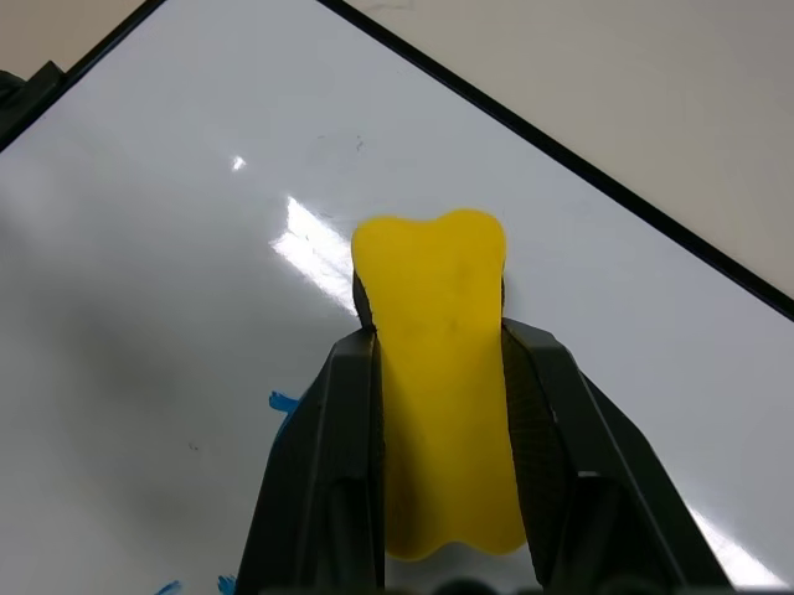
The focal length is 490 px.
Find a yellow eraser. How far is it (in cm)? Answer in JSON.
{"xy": [428, 273], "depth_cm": 9.7}
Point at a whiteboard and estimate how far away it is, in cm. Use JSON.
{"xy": [186, 198], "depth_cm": 12.9}
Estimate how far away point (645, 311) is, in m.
0.12
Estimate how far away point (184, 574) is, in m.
0.11
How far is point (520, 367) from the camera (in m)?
0.08
